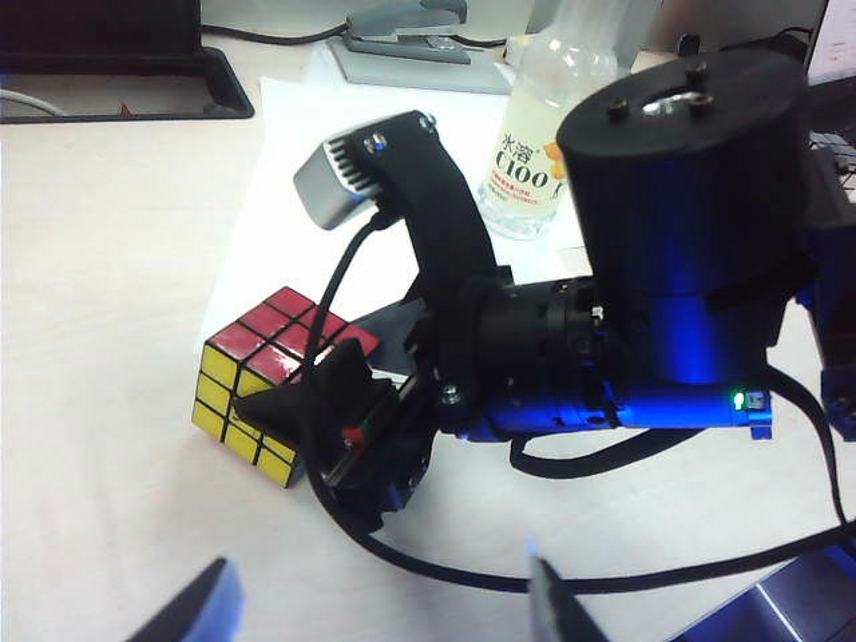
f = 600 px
- How far is the fingertip position from the bottle at pixel column 569, row 60? Reply in plain English.
- approx 36 centimeters
- How much more forward travel do the fingers need to be level with the cube at pixel column 254, row 355? Reply in plain English.
- 16 centimeters along the approach axis.
- Which direction and how far sideways to align the fingertips with the cube at pixel column 254, row 355? Reply in plain English.
- Roughly 7 centimeters to the left for the cube at pixel column 254, row 355.
